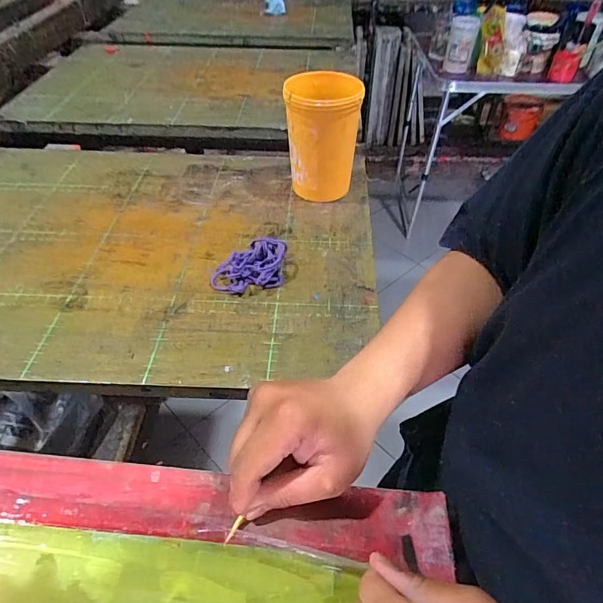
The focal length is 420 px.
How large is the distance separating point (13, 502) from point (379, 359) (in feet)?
0.787

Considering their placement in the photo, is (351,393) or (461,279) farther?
(461,279)

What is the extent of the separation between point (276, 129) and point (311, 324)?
0.450 metres

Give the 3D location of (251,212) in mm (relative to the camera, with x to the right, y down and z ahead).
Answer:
(-62, -110, 541)

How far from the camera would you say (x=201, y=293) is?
43.0 centimetres

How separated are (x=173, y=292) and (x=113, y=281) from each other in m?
0.069

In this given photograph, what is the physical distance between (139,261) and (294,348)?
21.2 centimetres

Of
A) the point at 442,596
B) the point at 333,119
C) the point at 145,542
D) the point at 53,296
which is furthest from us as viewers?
the point at 333,119

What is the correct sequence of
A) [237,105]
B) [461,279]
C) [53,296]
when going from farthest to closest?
[237,105], [53,296], [461,279]

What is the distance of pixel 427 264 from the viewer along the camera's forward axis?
2124 mm

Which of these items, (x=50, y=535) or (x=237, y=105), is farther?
(x=237, y=105)

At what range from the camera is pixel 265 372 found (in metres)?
0.358

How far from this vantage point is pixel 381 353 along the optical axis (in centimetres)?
29.3

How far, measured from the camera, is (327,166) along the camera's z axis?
0.519 m

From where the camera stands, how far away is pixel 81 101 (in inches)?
31.56

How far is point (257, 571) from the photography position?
0.222 metres

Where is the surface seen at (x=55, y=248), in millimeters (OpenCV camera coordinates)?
(-276, -58, 489)

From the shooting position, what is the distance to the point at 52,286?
0.441 m

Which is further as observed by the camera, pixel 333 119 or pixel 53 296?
pixel 333 119

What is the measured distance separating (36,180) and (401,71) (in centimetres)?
229.1

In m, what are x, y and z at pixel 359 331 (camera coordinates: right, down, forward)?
(0.055, 0.029, 0.391)

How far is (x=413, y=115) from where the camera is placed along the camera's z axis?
2.501 metres

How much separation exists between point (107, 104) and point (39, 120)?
0.382ft
